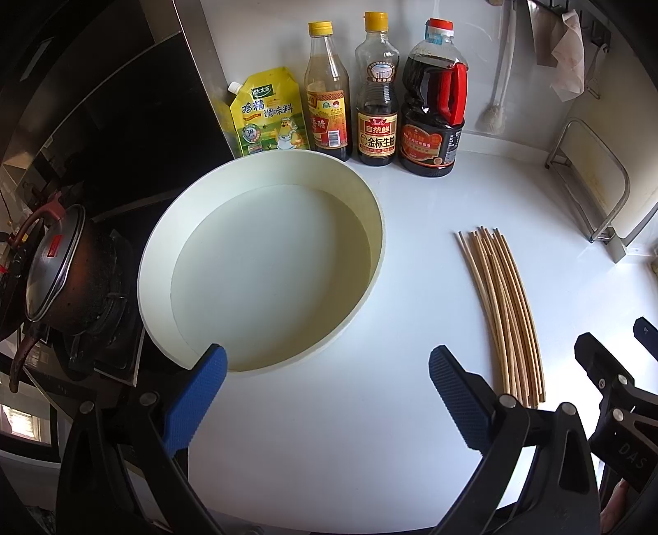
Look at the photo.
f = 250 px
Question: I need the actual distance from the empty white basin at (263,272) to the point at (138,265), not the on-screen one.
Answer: about 21.4 cm

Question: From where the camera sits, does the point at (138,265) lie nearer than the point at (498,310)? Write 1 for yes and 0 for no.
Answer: 0

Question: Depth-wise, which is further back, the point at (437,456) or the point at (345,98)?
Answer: the point at (345,98)

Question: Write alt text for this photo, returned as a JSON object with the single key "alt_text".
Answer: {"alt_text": "Wide-angle view of a kitchen counter with a large round white basin, a row of condiments, a bundle of wooden chopsticks and a stove with a lidded pan, with black gripper jaws in the foreground."}

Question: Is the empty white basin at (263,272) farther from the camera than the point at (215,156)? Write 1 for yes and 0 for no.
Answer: 0

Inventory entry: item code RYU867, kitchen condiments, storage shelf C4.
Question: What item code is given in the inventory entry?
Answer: RYU867

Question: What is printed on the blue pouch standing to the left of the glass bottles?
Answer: The pouch is yellow-green, with Chinese text.

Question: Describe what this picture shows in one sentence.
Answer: Black gripper jaws reach over a white kitchen counter holding a big round pale basin, several condiment containers and a bunch of wooden chopsticks, beside a stove with a lidded pan.

